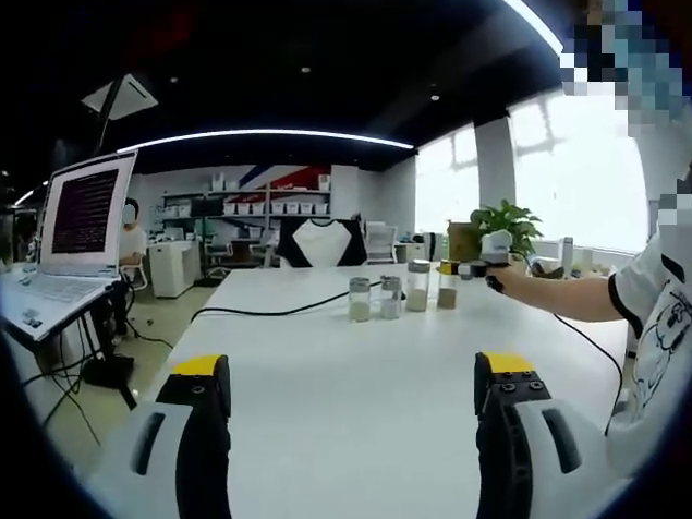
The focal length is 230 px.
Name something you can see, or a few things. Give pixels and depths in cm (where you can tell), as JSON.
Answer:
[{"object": "table", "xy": [325, 367], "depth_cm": 31.2}, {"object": "open laptop", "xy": [80, 215]}, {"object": "black cable", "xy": [259, 313]}]

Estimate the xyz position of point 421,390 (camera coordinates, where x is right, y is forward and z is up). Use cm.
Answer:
(9.5, 25.0, -17.0)

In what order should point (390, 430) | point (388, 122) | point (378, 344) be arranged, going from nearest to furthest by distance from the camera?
point (390, 430), point (378, 344), point (388, 122)

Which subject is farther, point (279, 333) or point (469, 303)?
point (469, 303)

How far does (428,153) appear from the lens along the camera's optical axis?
3864 millimetres

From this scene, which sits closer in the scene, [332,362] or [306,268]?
[332,362]

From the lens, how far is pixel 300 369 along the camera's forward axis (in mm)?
304

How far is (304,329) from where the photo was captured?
0.443m

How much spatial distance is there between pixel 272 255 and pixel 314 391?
332.4 cm

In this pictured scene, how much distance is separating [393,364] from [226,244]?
512.3 centimetres

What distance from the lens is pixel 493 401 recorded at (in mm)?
61

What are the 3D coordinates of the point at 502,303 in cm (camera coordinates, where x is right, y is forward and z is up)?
(46.8, 56.1, -13.5)

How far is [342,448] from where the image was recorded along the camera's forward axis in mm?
163

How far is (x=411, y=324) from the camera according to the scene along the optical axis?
472 millimetres

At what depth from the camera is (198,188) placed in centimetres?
439.6

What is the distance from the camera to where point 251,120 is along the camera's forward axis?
3225 mm

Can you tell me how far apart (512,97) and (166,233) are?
6.881 metres

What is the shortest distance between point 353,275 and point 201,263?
3788 millimetres
